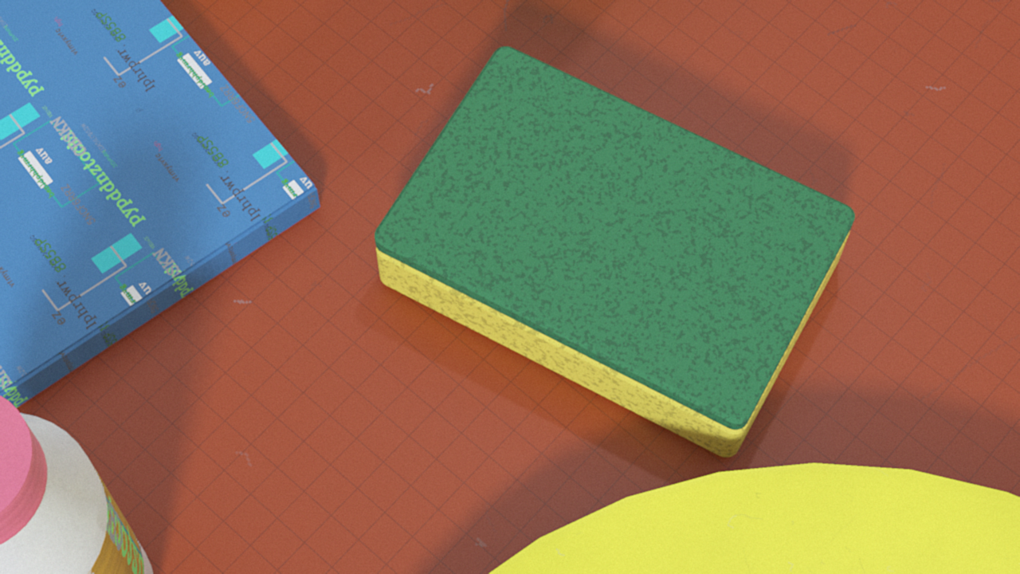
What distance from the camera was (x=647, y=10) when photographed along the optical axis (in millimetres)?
500

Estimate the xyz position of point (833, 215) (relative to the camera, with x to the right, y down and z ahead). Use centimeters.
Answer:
(8.2, -1.8, 44.3)

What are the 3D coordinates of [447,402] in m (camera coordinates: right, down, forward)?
(-0.016, 0.030, 0.448)

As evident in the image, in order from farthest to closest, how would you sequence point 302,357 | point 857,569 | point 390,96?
point 390,96, point 302,357, point 857,569

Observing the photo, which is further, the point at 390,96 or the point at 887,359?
the point at 390,96

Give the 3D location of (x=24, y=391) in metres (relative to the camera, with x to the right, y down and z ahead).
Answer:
(-0.122, 0.026, 0.443)

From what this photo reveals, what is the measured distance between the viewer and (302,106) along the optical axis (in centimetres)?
48.6

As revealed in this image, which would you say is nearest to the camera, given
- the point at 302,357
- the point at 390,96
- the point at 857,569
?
the point at 857,569

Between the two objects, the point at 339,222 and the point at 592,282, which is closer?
the point at 592,282

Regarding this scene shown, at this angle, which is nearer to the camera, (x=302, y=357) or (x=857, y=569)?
(x=857, y=569)

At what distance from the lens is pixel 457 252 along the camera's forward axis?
1.435 ft

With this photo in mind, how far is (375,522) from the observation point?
1.423 feet

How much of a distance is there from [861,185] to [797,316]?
63 mm

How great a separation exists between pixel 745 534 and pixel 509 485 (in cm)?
6.2

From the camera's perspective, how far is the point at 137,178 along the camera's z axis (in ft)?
1.52

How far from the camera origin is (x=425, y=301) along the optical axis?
1.494 feet

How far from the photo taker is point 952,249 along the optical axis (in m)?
0.47

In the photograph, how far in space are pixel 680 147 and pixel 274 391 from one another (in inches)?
4.77

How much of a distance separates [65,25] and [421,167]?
114 millimetres

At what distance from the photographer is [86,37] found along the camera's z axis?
1.583 feet

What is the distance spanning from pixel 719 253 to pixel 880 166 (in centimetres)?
6.8

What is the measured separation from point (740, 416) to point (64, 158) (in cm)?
19.1

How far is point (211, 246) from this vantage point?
45.5cm
